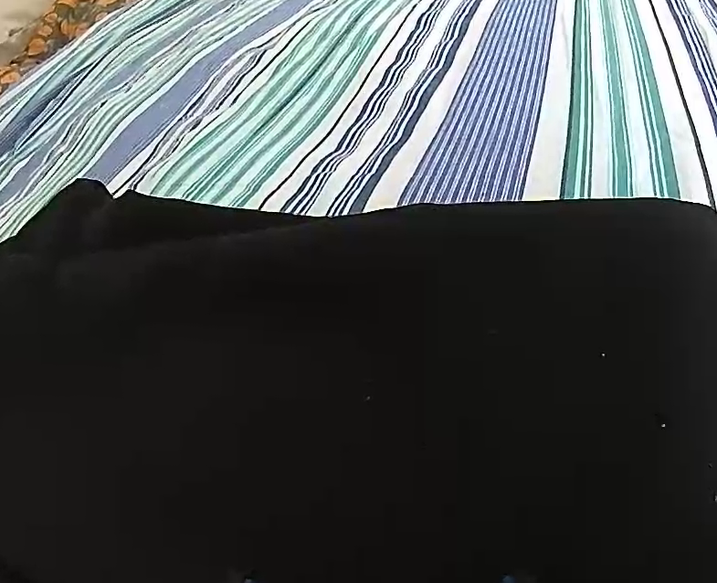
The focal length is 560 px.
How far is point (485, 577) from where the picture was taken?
100mm

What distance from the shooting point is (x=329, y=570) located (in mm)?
110

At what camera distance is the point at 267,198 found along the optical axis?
27.2cm

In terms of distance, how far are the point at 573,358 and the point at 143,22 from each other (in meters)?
0.96

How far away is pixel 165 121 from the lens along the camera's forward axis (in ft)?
1.46

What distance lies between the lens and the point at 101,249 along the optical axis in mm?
238

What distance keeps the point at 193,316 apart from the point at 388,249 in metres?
0.07

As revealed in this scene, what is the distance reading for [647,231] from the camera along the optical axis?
138 millimetres

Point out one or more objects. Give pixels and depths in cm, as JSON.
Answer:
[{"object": "black pants", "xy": [330, 437], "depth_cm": 13.2}, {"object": "striped bed", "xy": [640, 44], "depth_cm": 30.2}, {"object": "striped bedspread", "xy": [640, 117], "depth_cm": 23.9}]

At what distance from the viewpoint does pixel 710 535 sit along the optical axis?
9.0cm

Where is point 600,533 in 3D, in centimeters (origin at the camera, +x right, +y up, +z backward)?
(4.9, -4.6, -9.7)

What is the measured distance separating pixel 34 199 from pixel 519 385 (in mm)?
475

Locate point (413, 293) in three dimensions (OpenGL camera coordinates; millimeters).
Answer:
(14, 0, -150)

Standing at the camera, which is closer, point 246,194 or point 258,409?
point 258,409

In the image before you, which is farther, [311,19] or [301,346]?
[311,19]

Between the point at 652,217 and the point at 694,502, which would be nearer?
the point at 694,502

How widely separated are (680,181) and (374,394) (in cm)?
15.5

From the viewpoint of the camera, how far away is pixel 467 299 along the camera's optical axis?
14.3cm
